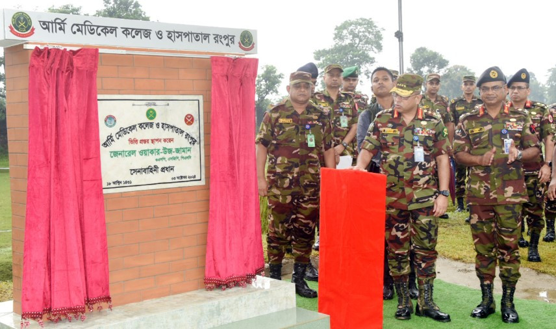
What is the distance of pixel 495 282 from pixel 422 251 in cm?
182

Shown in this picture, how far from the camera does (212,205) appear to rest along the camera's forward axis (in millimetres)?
4395

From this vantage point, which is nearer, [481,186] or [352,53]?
[481,186]

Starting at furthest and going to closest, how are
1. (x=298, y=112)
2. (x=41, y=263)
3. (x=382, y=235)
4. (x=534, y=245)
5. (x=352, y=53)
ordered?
(x=352, y=53) > (x=534, y=245) > (x=298, y=112) > (x=382, y=235) > (x=41, y=263)

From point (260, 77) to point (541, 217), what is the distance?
38.4 metres

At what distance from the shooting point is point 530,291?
6.16m

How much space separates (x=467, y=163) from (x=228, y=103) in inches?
92.6

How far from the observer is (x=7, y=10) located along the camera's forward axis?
349 cm

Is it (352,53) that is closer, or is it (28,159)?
(28,159)

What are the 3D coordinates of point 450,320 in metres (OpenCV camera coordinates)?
(1.47, 1.33, 5.19)

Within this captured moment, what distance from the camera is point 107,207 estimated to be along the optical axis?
3975 millimetres

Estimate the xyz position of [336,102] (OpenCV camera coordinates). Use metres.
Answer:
(0.74, -0.79, 7.75)

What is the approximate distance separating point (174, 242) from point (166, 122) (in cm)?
86

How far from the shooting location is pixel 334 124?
25.2 ft

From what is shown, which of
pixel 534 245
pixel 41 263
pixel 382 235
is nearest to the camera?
pixel 41 263

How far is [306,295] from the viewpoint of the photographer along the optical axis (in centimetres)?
589

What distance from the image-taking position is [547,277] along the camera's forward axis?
6664 millimetres

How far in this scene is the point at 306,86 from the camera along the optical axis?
5832 mm

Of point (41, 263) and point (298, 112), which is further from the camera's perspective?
point (298, 112)

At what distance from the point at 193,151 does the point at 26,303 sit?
1495 millimetres

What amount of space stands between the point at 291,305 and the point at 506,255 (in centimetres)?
195

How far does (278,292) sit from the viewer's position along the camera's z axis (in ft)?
15.1

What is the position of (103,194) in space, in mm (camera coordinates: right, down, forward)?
(-1134, 196, 3955)
